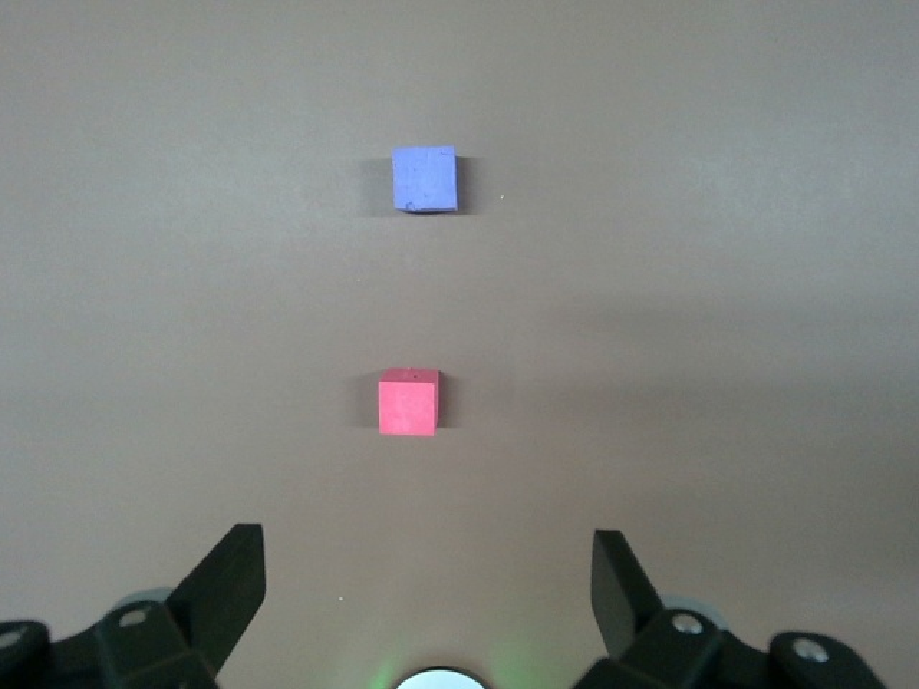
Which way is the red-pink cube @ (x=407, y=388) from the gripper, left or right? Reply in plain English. To bring the tool in line with the red-pink cube @ (x=407, y=388), nudge it left.
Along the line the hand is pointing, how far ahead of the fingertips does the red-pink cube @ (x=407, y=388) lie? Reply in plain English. Measured along the approach axis, the fingertips are short of the red-pink cube @ (x=407, y=388) by 42.8 centimeters.
